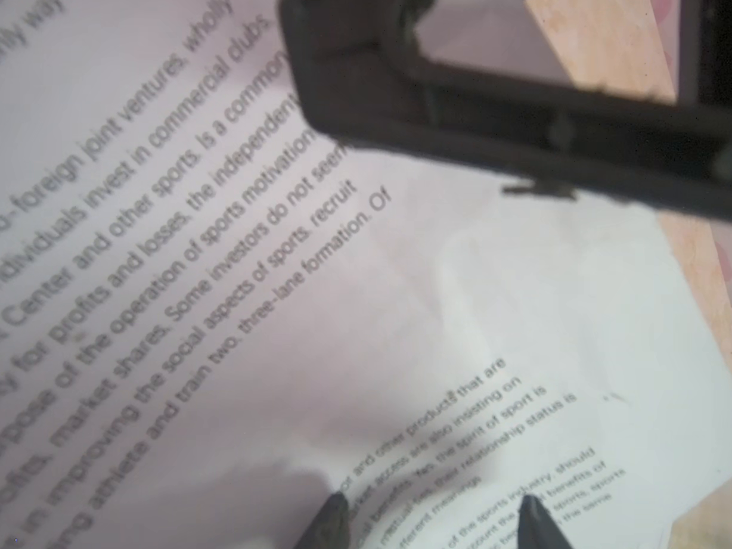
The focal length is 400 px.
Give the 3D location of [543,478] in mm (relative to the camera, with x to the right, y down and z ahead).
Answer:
(57, 61, 118)

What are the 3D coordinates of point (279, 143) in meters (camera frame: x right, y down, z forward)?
(-0.017, -0.026, 0.091)

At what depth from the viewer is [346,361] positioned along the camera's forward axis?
0.317 ft

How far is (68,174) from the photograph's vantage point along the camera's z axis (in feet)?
0.25

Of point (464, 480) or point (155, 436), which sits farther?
point (464, 480)

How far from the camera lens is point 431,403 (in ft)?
0.35

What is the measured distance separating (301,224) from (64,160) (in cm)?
3.9

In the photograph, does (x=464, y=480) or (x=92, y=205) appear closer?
(x=92, y=205)

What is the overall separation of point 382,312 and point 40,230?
63 mm

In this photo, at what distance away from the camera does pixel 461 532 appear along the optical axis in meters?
0.11

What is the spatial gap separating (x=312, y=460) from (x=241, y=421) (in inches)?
0.72

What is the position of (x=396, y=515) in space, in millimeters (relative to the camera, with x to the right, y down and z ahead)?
(8, 58, 101)

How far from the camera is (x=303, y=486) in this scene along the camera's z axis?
0.09 metres

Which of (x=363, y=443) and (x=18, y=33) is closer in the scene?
(x=18, y=33)

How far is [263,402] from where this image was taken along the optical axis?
0.291 ft

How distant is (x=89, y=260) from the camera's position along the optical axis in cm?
7.7

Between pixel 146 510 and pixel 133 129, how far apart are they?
0.06 metres

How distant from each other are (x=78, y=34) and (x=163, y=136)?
0.060ft

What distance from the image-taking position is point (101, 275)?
77 millimetres

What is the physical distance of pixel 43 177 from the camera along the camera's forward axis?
0.07 metres
